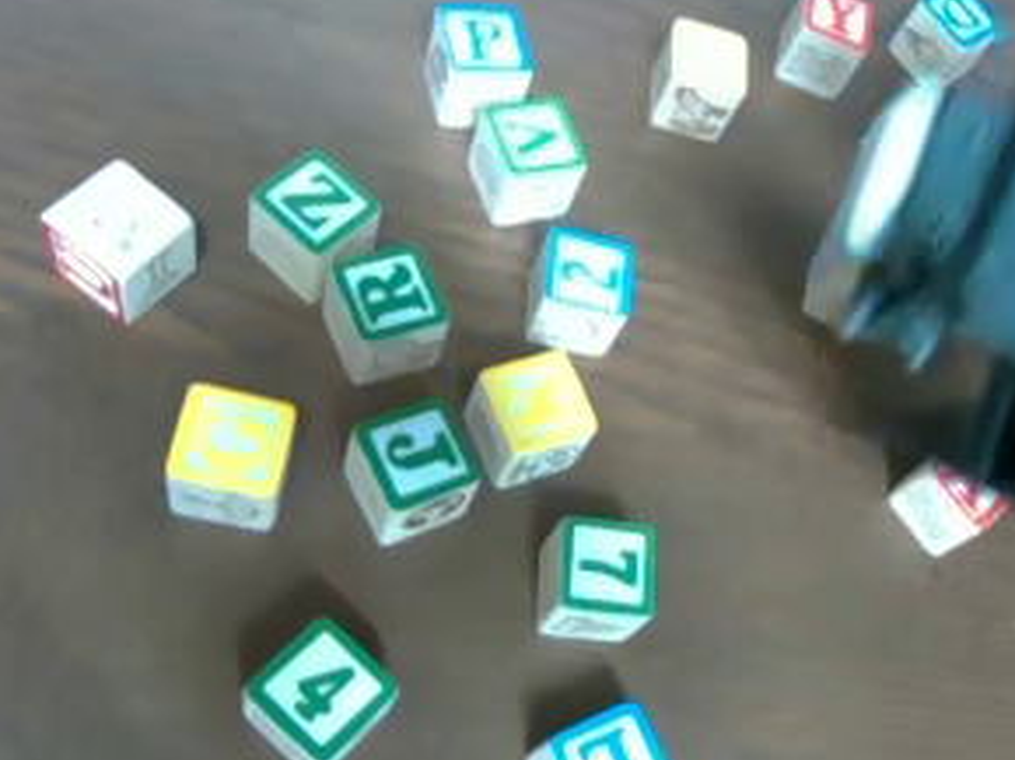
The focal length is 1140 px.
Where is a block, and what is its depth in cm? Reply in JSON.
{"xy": [117, 229], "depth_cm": 33.4}
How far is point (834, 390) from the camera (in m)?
0.439
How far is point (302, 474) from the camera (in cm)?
35.8
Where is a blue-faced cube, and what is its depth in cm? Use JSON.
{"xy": [582, 271], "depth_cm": 38.2}
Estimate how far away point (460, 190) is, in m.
0.415
